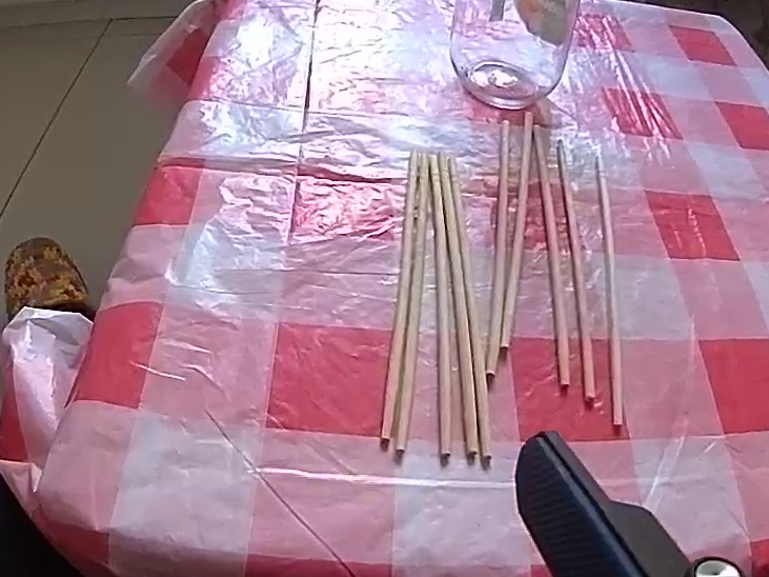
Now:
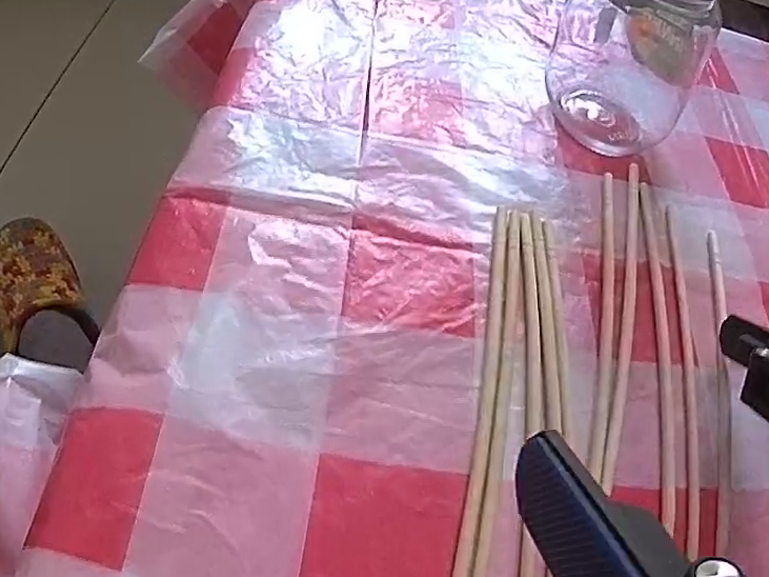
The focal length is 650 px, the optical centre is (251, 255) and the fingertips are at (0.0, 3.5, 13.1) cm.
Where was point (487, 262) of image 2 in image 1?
[403, 189]
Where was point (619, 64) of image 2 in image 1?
[512, 37]
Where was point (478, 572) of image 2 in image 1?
[405, 396]
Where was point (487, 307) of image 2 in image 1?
[403, 220]
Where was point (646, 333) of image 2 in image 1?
[537, 231]
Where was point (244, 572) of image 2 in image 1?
[228, 403]
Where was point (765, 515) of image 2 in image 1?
[657, 358]
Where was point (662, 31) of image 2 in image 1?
[547, 5]
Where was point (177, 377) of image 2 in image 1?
[172, 278]
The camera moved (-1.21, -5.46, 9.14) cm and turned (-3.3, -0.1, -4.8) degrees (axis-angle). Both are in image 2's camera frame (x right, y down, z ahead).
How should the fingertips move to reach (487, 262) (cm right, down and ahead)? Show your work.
Match in image 1: (403, 189)
Lens distortion: small
Without the rotation = (403, 189) rotated by (3.3, 0.1, 4.8) degrees = (412, 164)
Shift in y = 164 - 262 = -98 px
Pixels from centre = 164 - 255 = -91 px
Depth = (focal length * move down - pixels from centre * move ahead) / shift = (650 * (-5.46) - (-91) * 9.14) / (-98) = (-3549 - (-831.74)) / (-98) = -2717.26 / (-98) = 27.7 cm
Right of the camera: about 10.6 cm
Down from the camera: about 0.3 cm
Offset = (right, down, depth) - fingertips = (10.6, 0.3, 27.7) - (0.0, 3.5, 13.1) = (10.6, -3.2, 14.6) cm
Is that point where the fingertips would close? no
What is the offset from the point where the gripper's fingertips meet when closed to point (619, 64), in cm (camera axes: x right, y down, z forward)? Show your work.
Match in image 1: (512, 37)
Lens distortion: too large to triangulate
Estimated depth: about 27.1 cm
Right of the camera: about 18.0 cm
Down from the camera: about -9.3 cm
Offset = (right, down, depth) - fingertips = (18.0, -9.3, 27.1) - (0.0, 3.5, 13.1) = (18.0, -12.8, 14.0) cm
Is that point where the fingertips would close? no
